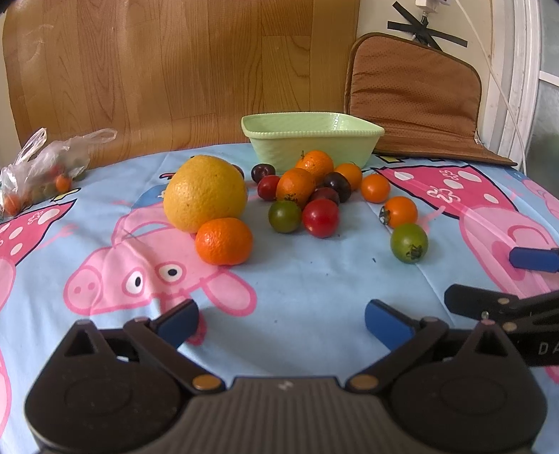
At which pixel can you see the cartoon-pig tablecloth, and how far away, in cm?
(315,292), 16.2 cm

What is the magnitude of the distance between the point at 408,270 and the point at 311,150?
174mm

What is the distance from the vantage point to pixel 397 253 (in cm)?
17.4

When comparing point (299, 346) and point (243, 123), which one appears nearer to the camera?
point (299, 346)

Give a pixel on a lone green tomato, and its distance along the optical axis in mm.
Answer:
(409, 243), 168 mm

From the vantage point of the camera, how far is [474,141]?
50.0cm

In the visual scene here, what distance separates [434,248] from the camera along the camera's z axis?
19.0cm

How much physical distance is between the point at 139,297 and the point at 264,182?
152mm

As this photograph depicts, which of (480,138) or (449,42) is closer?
(449,42)

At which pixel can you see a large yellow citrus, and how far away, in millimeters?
(205,193), 177 millimeters

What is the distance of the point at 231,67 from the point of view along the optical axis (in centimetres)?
41.2

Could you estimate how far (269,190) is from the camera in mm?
249

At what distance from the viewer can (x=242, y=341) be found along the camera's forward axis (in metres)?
0.133

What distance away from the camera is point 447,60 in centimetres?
41.8

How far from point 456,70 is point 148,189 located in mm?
663

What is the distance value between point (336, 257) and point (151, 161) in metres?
0.353

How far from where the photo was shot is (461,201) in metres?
0.254

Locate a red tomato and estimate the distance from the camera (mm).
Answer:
(321, 218), 194 mm

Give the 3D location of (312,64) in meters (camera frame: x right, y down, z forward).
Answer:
(0.061, -0.308, 0.432)

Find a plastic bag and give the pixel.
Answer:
(43, 164)

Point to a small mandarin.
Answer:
(224, 241)

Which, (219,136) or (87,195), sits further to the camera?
(219,136)

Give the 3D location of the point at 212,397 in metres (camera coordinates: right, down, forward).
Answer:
(-0.016, 0.039, 0.051)
